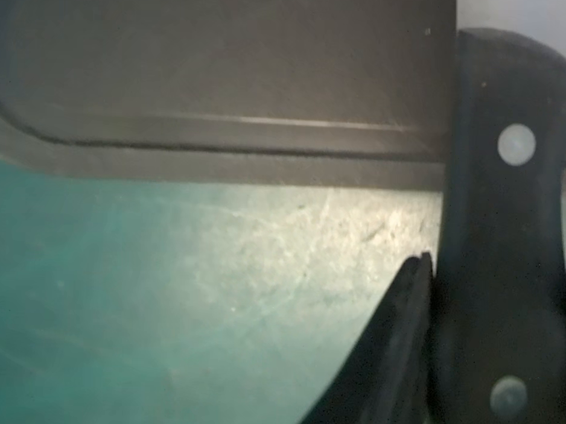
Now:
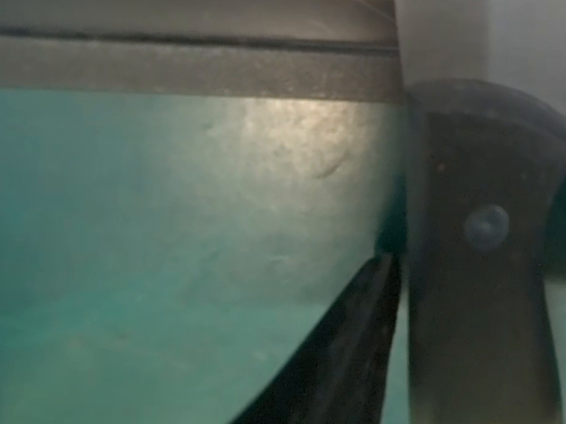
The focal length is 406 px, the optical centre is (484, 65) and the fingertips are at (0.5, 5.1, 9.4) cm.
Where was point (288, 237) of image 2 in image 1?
[338, 284]
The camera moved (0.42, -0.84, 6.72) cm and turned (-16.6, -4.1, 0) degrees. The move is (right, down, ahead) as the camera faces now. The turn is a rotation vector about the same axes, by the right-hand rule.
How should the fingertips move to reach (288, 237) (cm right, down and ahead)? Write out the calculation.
Match in image 1: (338, 284)
Lens distortion: small
With the camera's turn undone = (338, 284) rotated by (16.6, 4.1, 0) degrees = (383, 146)
Parallax in x = 383 − 288 = 95 px
Pixels from centre = 383 − 484 = -101 px
Depth = (focal length × move right − pixels from centre × move ahead) / parallax = (406 × 0.42 − (-101) × 6.72) / 95 = (170.52 − (-678.72)) / 95 = 849.24 / 95 = 8.9 cm
Right of the camera ≈ -4.3 cm
Down from the camera ≈ 3.5 cm
Offset = (right, down, depth) − fingertips = (-4.3, 3.5, 8.9) − (0.5, 5.1, 9.4) = (-4.8, -1.6, -0.5) cm
Is that point where the fingertips would close? maybe
